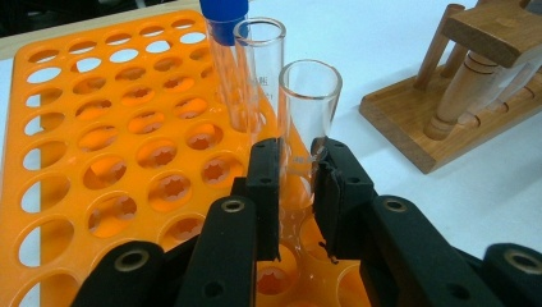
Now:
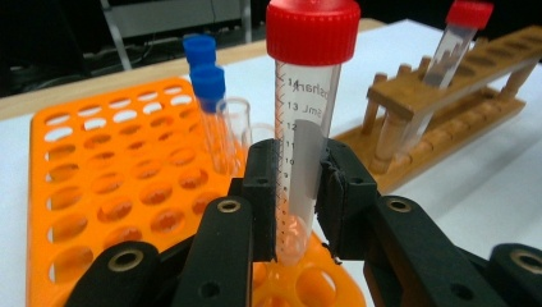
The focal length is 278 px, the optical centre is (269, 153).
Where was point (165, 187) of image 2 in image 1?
[169, 146]
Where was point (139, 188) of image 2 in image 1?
[137, 146]
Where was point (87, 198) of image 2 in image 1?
[72, 156]
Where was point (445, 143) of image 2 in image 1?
[525, 103]
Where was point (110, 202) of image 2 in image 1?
[101, 162]
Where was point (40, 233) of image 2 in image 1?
[12, 198]
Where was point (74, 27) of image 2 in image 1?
out of view
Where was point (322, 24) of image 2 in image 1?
out of view
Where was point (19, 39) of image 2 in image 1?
out of view
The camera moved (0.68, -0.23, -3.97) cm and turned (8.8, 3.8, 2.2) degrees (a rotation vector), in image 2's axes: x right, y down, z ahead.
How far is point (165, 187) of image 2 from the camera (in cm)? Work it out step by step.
Match in image 1: (169, 146)
Lens distortion: small
Without the rotation = (169, 146) rotated by (-8.8, -3.8, -2.2) degrees = (147, 194)
Parallax in x = 147 - 165 = -18 px
Pixels from centre = 147 - 269 = -122 px
Depth = (focal length * move right - pixels from centre * move ahead) / parallax = (278 * 0.68 - (-122) * (-3.97)) / (-18) = (189.04 - 484.34) / (-18) = -295.3 / (-18) = 16.4 cm
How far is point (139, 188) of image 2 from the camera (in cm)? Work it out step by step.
Match in image 1: (137, 146)
Lens distortion: small
Without the rotation = (137, 146) rotated by (-8.8, -3.8, -2.2) degrees = (113, 195)
Parallax in x = 113 - 139 = -26 px
Pixels from centre = 113 - 269 = -156 px
Depth = (focal length * move right - pixels from centre * move ahead) / parallax = (278 * 0.68 - (-156) * (-3.97)) / (-26) = (189.04 - 619.32) / (-26) = -430.28 / (-26) = 16.5 cm
